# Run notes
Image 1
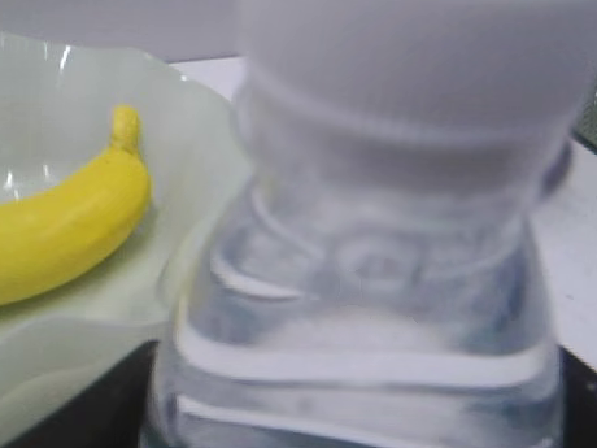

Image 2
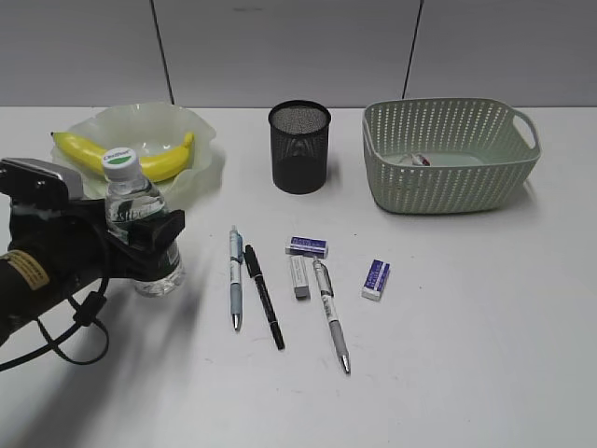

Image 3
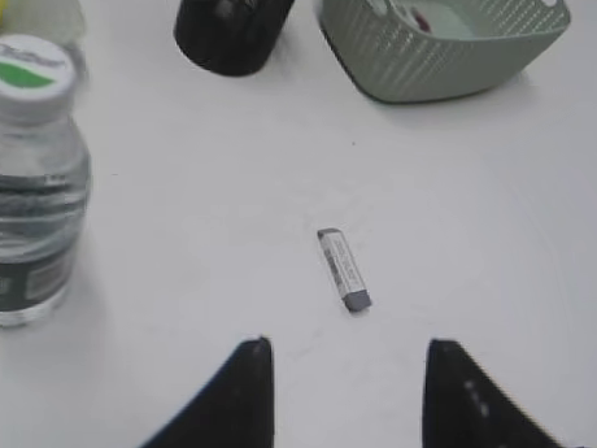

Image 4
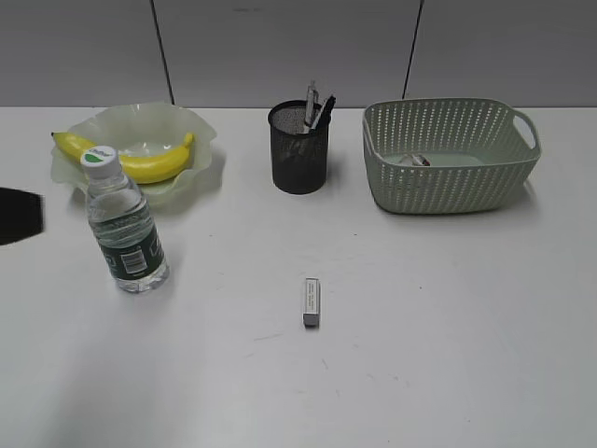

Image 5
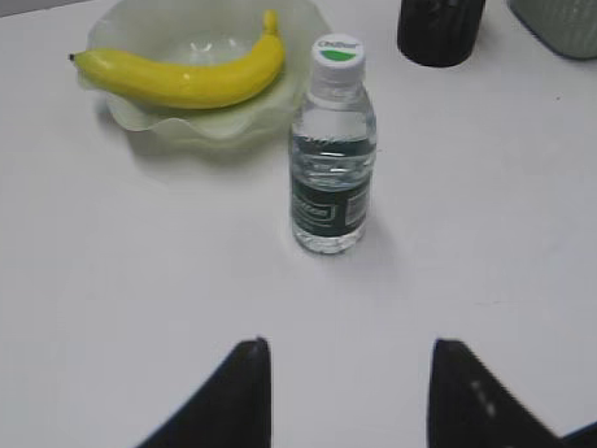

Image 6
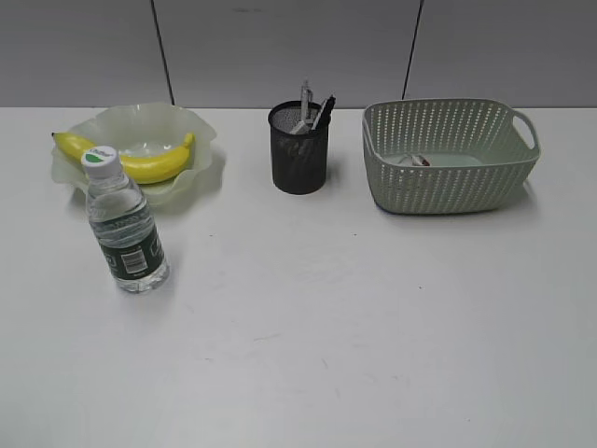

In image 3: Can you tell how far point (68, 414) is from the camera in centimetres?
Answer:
33.1 cm
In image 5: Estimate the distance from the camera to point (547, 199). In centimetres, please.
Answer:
51.1 cm
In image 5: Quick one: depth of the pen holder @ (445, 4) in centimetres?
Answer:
55.8 cm
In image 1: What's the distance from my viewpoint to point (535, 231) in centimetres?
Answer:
30.4 cm
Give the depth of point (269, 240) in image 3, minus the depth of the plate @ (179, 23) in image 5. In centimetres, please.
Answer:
-18.3 cm
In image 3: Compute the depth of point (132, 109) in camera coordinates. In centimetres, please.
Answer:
44.8 cm
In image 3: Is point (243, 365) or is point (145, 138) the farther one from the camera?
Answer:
point (145, 138)
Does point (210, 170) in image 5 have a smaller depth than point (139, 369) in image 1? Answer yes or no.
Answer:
no
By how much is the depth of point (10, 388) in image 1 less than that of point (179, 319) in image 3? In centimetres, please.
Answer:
17.5 cm
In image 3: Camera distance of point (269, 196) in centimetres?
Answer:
44.8 cm
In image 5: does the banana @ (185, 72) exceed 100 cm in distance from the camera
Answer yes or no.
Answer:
no
